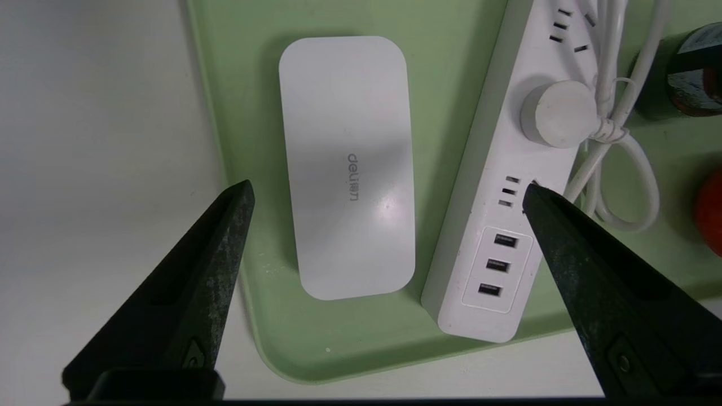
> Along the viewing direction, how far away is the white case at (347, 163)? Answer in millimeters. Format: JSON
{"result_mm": 174}
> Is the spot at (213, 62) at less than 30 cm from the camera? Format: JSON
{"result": true}
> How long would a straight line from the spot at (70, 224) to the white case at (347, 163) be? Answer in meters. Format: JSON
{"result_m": 0.151}
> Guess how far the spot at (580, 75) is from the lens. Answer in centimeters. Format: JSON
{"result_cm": 18.0}
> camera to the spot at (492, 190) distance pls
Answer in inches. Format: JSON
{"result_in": 7.3}
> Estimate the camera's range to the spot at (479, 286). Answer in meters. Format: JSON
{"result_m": 0.194}
